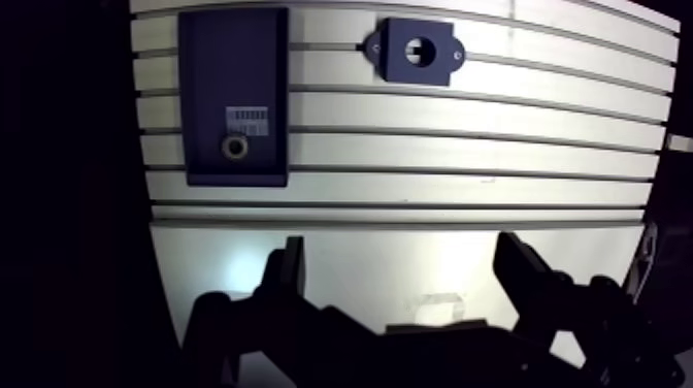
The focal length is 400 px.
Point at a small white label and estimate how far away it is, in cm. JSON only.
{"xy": [249, 117], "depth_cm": 45.6}
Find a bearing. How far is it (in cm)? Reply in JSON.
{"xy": [236, 146], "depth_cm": 46.8}
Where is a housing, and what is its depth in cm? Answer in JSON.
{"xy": [442, 54], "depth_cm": 41.3}
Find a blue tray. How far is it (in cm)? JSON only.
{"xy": [232, 63], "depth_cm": 42.9}
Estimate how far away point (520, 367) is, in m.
0.077
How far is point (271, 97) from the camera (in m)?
0.447
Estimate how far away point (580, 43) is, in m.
0.424
